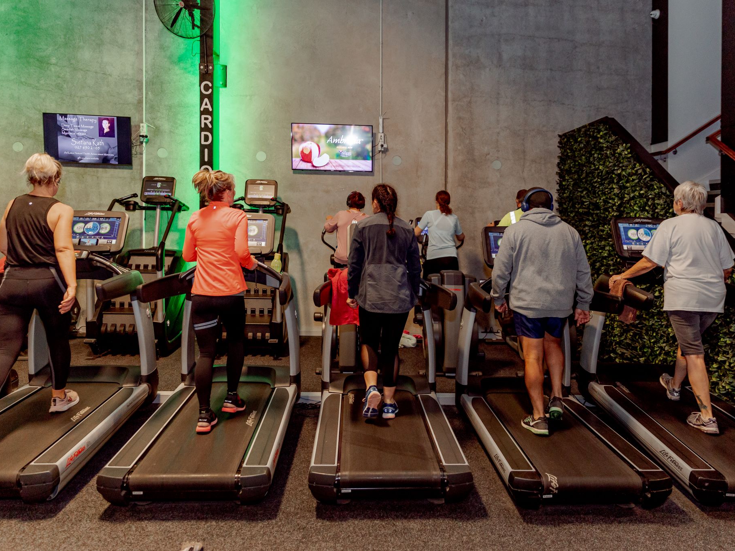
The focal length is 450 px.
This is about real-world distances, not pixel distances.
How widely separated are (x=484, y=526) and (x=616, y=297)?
1.81 m

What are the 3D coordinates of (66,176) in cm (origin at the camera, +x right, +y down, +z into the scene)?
(-387, -128, 573)

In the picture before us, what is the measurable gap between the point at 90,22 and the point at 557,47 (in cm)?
608

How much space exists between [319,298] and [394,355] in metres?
0.63

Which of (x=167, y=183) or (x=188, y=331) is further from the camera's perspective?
(x=167, y=183)

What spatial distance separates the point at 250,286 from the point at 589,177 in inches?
160

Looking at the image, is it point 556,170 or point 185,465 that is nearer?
point 185,465

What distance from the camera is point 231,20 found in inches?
230

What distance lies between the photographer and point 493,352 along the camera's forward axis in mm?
5234

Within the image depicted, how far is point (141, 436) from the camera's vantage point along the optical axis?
2550 mm

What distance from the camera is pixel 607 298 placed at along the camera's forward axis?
10.5 feet

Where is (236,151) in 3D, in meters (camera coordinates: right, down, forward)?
(-1.72, -1.63, 5.92)

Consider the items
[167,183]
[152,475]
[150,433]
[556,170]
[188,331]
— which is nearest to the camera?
[152,475]

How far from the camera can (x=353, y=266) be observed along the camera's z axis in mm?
2811

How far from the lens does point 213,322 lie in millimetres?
2601

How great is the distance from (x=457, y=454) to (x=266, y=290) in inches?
122

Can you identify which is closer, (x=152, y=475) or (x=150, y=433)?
(x=152, y=475)

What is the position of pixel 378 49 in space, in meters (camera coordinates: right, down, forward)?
(0.14, -2.99, 6.01)

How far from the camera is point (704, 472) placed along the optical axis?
2329mm

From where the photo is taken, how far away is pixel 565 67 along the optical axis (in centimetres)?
619

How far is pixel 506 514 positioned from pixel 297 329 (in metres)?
1.86

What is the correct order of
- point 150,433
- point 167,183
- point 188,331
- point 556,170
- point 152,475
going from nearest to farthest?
point 152,475 < point 150,433 < point 188,331 < point 167,183 < point 556,170

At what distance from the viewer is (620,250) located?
138 inches
